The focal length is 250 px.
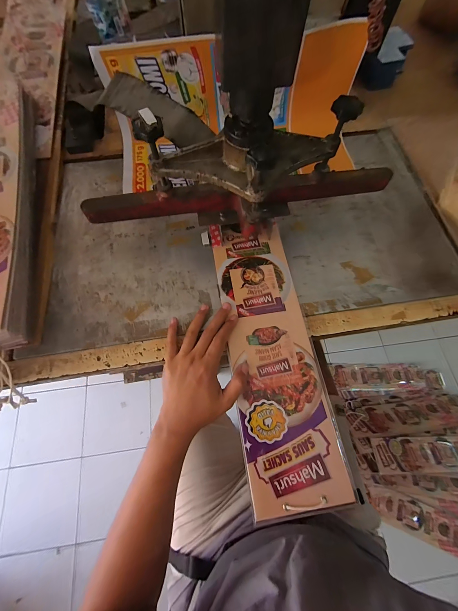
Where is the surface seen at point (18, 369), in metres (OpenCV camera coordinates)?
(-0.313, 0.096, 0.370)

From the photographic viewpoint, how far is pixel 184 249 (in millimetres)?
439

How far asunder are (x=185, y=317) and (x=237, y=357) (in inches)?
4.07

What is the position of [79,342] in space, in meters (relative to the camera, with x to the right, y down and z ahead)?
(-0.227, 0.055, 0.376)

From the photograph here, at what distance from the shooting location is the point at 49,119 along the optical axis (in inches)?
21.27

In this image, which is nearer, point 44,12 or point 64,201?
point 64,201

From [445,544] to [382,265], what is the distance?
1388 mm

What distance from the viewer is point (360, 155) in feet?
1.765

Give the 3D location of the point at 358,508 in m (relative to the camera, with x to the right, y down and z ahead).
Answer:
(0.241, 0.378, 0.462)

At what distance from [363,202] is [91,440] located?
4.518 feet

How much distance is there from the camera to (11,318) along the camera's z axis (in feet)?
1.042

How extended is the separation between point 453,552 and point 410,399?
59.4 centimetres

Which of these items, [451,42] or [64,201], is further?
[451,42]

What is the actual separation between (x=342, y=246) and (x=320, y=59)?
1.119 ft

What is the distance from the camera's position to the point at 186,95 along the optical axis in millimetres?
491

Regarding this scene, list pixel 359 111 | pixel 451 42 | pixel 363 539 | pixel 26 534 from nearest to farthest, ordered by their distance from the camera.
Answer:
pixel 359 111 < pixel 363 539 < pixel 451 42 < pixel 26 534

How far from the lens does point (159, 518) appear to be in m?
0.341

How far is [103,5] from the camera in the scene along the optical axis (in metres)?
0.428

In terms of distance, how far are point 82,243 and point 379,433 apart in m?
1.200

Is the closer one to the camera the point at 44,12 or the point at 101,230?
the point at 101,230

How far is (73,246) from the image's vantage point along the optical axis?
437 mm

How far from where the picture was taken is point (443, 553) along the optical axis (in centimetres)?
105.4

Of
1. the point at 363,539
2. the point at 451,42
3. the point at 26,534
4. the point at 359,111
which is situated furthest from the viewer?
the point at 26,534
